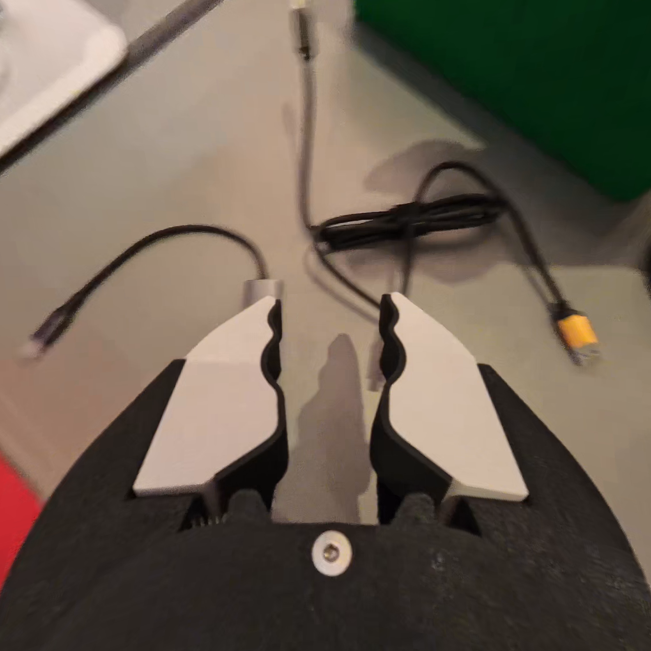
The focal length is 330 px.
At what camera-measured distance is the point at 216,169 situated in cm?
24.2

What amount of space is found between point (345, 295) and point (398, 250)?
0.158 feet

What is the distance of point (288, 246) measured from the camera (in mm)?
227

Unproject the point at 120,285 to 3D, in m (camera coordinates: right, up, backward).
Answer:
(-0.135, 0.027, -0.223)

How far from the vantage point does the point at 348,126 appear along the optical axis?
9.74 inches

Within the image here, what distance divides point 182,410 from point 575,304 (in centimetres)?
24.2

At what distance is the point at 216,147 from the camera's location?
246 mm

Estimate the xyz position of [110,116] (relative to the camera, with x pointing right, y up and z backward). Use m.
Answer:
(-0.163, 0.159, -0.254)

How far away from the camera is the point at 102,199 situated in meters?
0.24

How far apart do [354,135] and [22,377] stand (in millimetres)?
274

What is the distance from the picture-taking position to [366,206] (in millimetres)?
232

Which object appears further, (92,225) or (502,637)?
(92,225)

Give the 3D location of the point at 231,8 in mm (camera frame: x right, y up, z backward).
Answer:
(-78, 267, -276)

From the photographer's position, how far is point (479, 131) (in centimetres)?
24.3

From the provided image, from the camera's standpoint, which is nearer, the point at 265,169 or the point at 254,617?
the point at 254,617

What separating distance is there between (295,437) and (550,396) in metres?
0.16

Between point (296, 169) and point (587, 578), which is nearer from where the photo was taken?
point (587, 578)

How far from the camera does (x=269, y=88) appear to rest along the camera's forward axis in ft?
0.84

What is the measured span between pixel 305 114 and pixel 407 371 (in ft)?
0.79

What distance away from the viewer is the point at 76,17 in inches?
10.71

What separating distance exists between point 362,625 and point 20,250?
0.30m
